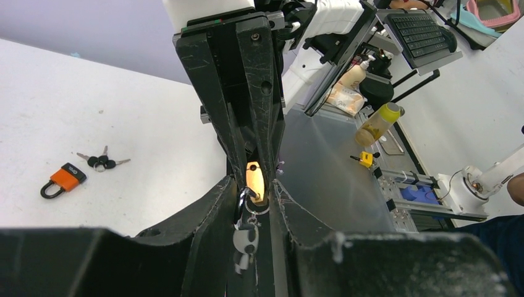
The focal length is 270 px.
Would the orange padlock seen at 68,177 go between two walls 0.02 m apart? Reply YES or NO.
NO
